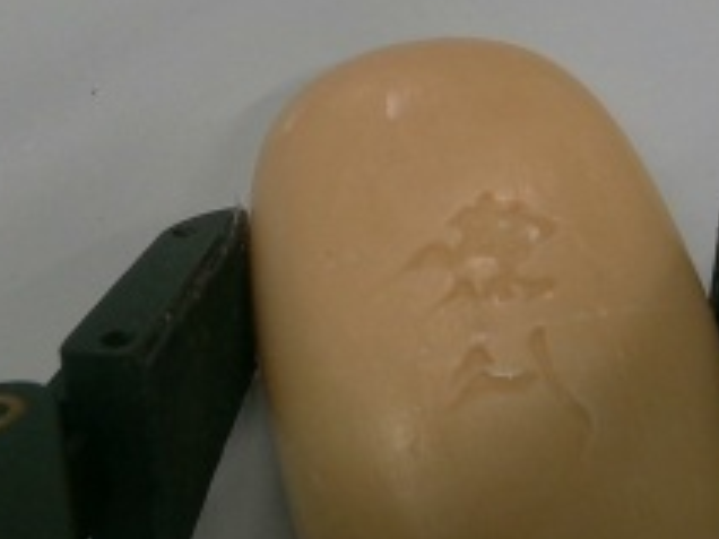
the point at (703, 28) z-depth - 129 millimetres
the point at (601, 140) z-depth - 88 millimetres
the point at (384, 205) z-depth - 83 millimetres
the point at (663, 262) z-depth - 83 millimetres
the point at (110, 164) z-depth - 120 millimetres
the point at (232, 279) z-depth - 87 millimetres
